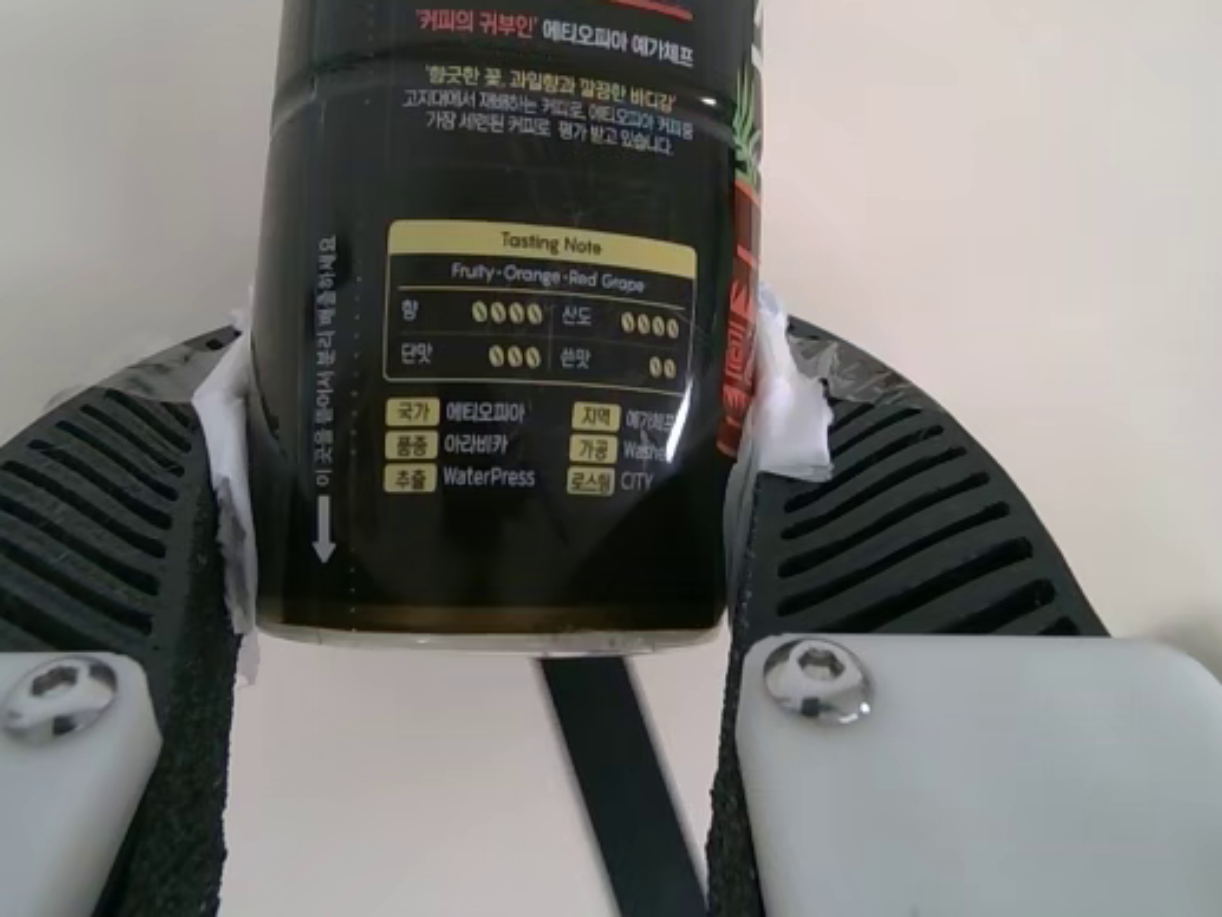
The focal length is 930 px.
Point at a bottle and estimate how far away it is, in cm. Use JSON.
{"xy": [507, 296], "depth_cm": 9.1}
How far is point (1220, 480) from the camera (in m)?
0.252
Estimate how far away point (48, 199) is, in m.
0.194
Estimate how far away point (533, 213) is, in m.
0.092
